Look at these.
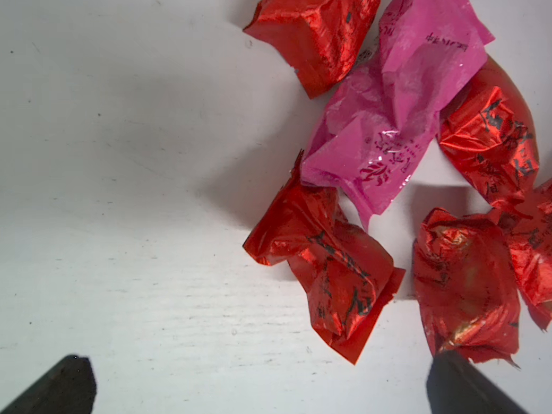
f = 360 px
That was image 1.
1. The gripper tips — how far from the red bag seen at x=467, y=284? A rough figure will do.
approximately 14 cm
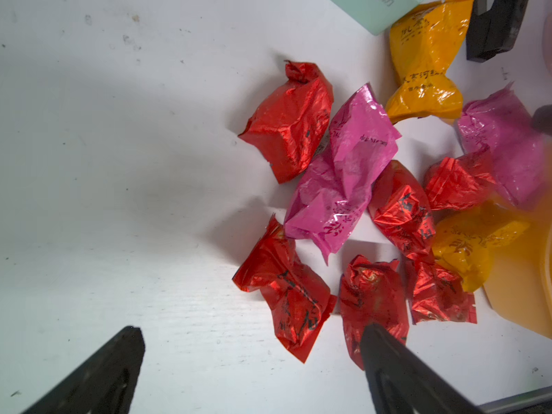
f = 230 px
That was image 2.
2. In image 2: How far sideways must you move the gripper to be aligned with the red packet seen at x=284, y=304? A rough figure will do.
2 cm right
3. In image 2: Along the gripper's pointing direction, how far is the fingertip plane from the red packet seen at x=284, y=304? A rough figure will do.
approximately 5 cm
